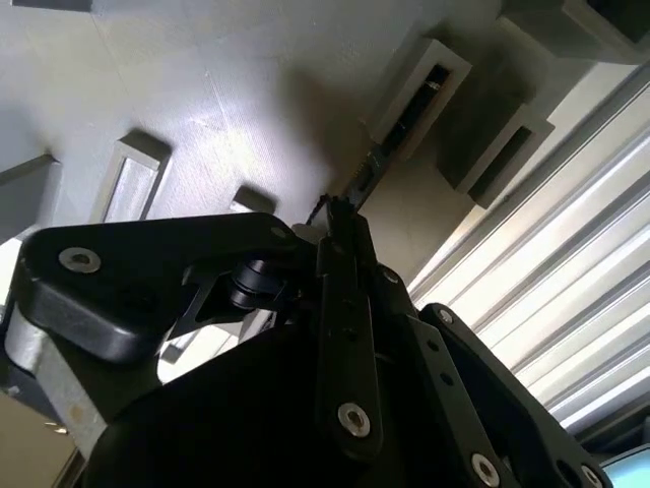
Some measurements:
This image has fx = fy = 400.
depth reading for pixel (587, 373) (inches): 8.9
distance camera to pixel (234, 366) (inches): 2.9
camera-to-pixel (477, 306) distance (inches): 8.0
